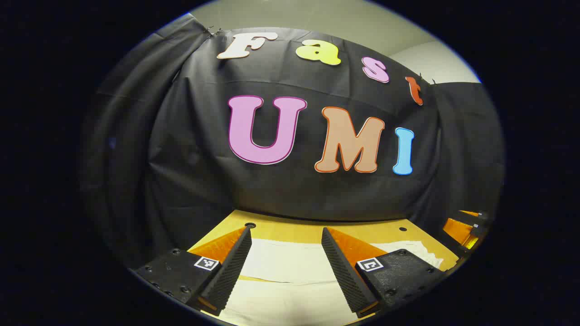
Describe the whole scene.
A fisheye view shows a two-fingered gripper with black and orange parts over a light wooden table with a white sheet-like covering on it. Behind the table hangs a black cloth with large colorful letters spelling "Fast UMI". A pale wall is visible above the cloth, and the corners of the photo are black.
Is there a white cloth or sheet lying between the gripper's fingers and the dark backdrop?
Yes, a white sheet-like material lies on the wooden surface there.
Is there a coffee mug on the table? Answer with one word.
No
Is the point at x=223, y=190 nearer the camera than the table at x=290, y=228, or is it the reverse?
table at x=290, y=228
